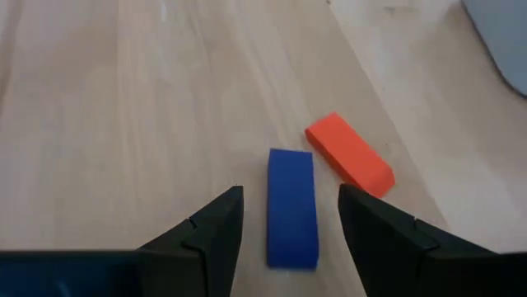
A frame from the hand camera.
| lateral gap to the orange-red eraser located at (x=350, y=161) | right by 0.029m |
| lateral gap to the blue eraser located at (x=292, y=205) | right by 0.001m |
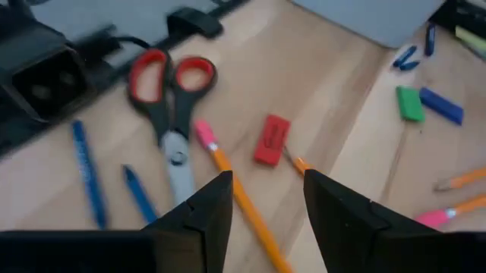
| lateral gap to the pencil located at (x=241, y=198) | left by 0.012m |
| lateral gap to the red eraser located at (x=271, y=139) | right by 0.011m |
